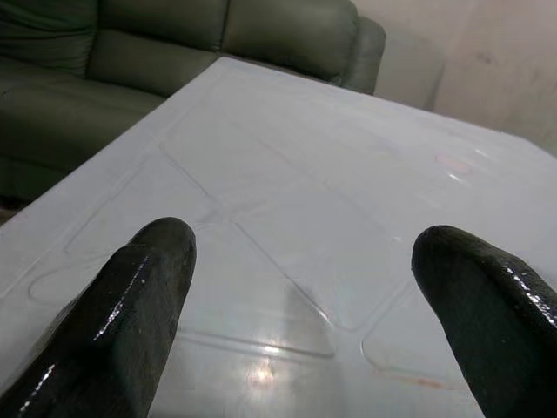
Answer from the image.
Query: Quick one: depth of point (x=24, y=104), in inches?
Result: 39.1 inches
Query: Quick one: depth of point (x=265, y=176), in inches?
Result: 11.7 inches
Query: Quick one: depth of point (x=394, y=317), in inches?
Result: 7.3 inches
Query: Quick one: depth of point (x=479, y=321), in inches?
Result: 2.9 inches
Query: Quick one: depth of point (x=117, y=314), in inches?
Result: 2.4 inches
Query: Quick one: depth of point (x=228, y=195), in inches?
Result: 10.0 inches
